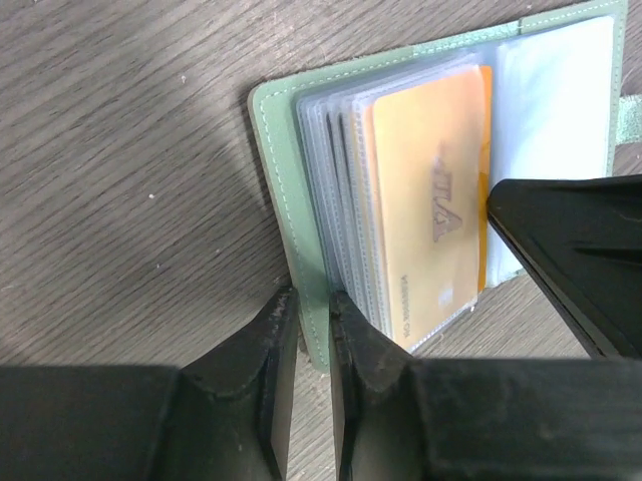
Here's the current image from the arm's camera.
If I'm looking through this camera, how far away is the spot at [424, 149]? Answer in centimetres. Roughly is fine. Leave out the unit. 13
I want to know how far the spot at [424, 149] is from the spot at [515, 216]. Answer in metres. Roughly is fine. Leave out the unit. 0.04
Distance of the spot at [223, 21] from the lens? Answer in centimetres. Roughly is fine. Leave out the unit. 11
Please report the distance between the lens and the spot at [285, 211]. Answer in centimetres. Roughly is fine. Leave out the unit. 14
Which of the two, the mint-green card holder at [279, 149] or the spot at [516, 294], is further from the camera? spot at [516, 294]
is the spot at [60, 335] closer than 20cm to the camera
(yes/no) Yes.
